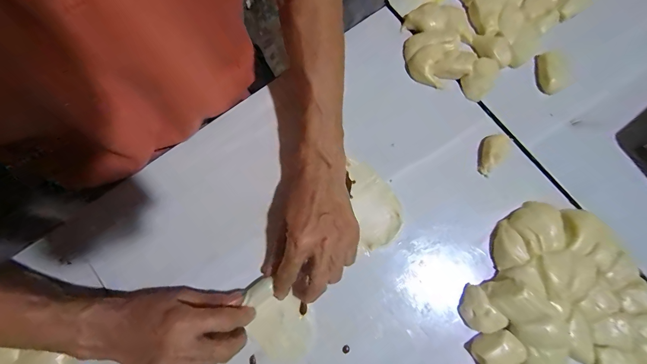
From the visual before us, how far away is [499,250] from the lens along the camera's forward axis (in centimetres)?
34.7

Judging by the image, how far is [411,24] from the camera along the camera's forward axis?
15.97 inches

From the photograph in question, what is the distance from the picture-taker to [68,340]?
270mm

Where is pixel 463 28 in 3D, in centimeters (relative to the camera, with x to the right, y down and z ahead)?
(19.5, -21.4, 41.0)

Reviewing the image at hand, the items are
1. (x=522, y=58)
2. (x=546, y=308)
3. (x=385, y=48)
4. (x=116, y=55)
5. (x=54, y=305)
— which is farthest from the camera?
(x=385, y=48)

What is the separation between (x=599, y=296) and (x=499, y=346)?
0.133m

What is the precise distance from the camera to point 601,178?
0.402 metres

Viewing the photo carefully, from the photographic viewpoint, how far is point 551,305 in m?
0.321

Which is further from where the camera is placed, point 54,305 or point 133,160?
point 133,160

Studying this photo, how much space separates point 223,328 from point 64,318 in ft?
0.458

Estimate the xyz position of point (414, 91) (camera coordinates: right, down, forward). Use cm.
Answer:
(13.8, -13.7, 44.4)

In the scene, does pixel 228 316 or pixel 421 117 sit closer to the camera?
pixel 228 316

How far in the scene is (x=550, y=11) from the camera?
1.356ft

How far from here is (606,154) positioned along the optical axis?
1.276 ft

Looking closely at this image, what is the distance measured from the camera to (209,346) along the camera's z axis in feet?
0.889

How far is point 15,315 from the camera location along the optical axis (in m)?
0.252

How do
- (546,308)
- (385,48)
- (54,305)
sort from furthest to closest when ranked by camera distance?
(385,48), (546,308), (54,305)

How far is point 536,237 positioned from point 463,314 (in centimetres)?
12.1

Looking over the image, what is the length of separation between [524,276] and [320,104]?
29.2 cm

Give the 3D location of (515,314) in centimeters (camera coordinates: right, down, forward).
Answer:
(20.8, 14.3, 31.8)

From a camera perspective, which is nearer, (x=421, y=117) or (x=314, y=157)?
(x=314, y=157)

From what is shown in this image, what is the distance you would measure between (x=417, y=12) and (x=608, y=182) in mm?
346

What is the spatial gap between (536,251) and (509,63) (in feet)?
0.823
